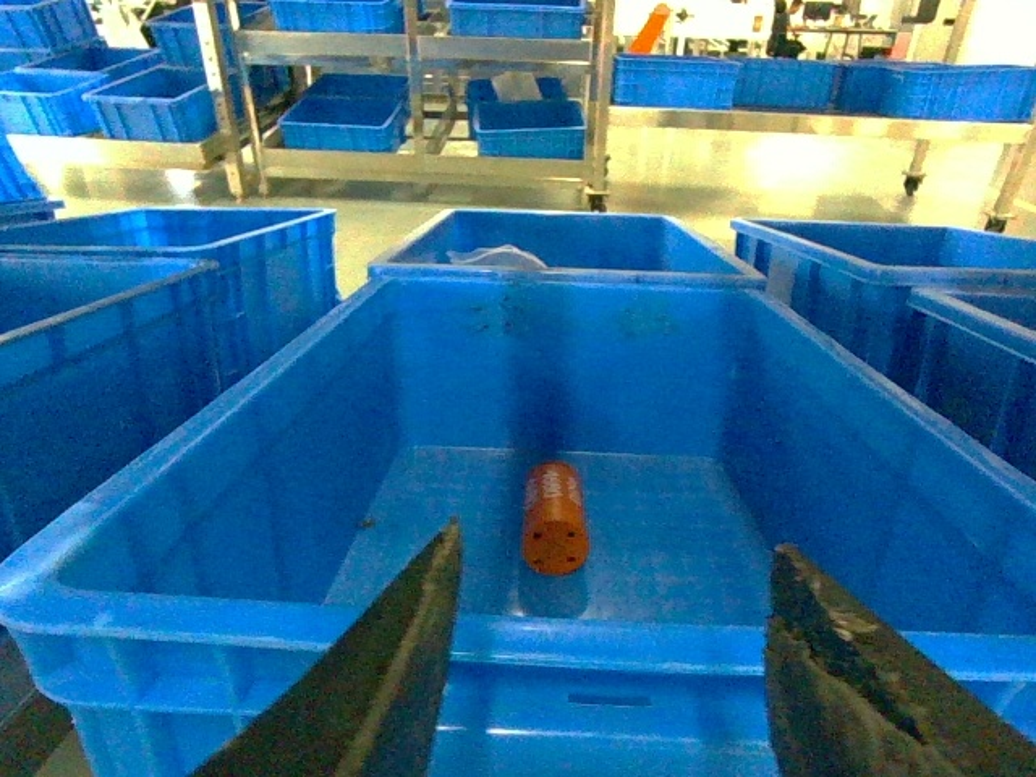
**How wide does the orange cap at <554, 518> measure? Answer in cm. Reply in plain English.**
The true width of the orange cap at <554, 518> is 4.2 cm.

